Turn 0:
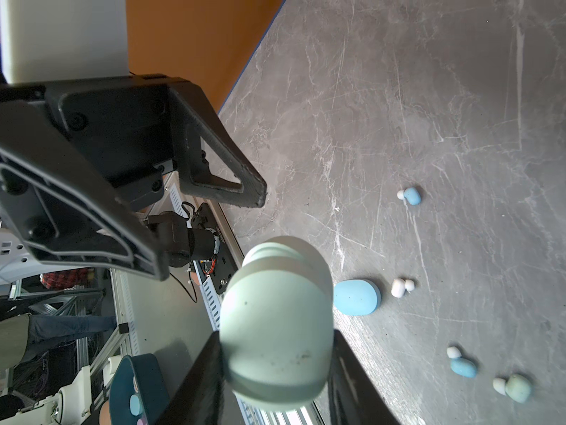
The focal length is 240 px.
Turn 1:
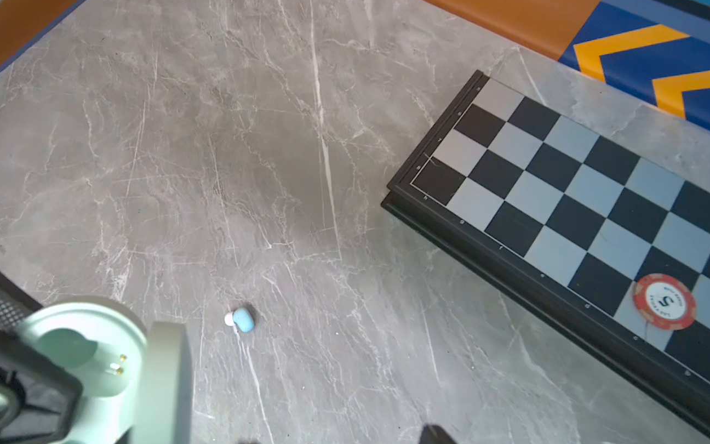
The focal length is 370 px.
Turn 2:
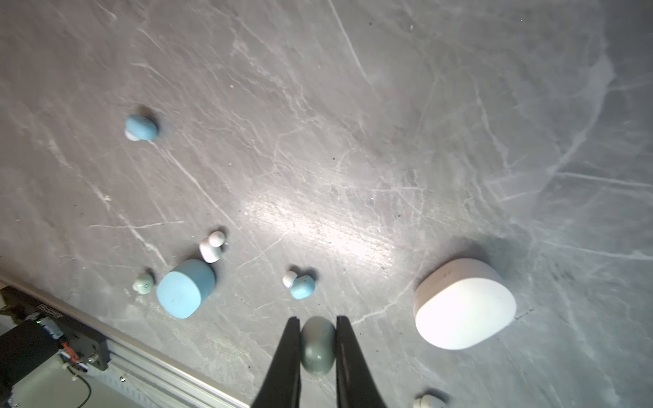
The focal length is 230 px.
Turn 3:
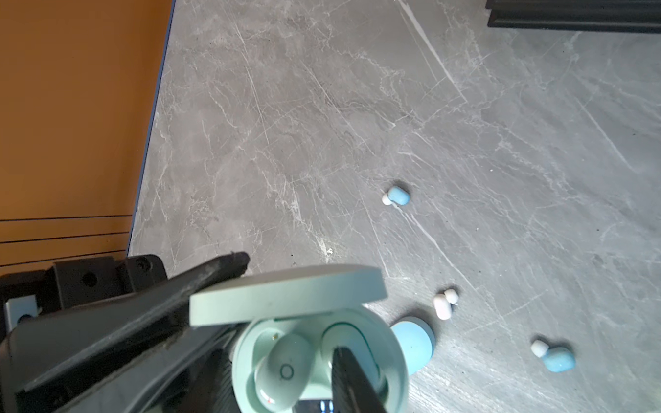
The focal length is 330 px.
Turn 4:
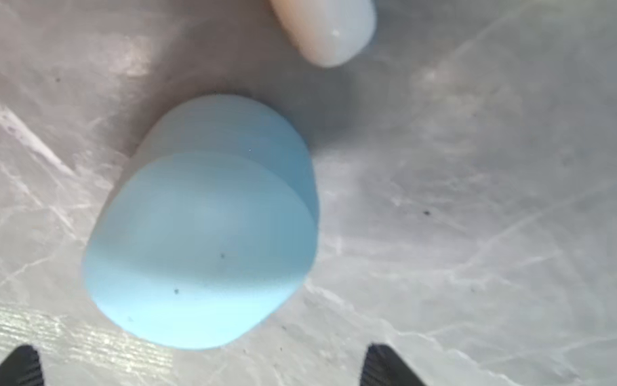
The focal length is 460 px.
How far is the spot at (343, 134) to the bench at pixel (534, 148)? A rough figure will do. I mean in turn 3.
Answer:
Approx. 7 in.
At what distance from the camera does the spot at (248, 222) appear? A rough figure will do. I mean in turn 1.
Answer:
Approx. 14 in.
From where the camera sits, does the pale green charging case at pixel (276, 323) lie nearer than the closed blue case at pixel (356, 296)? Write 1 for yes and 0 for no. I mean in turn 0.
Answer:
1
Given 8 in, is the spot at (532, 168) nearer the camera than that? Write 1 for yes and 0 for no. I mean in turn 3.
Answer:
0
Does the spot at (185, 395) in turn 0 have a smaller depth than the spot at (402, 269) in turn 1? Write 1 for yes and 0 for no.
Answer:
1
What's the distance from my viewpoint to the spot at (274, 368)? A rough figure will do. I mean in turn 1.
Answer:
Approx. 12 in.
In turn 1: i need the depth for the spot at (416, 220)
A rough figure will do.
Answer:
Approx. 15 in.
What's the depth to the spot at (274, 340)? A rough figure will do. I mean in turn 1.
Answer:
Approx. 13 in.
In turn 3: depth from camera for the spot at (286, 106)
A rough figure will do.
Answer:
Approx. 17 in.
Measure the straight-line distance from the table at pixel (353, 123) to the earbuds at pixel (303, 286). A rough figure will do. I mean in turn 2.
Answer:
Approx. 5 in.
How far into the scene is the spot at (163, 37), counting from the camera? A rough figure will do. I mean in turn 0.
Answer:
Approx. 19 in.
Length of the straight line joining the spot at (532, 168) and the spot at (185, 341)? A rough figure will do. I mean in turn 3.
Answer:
Approx. 12 in.
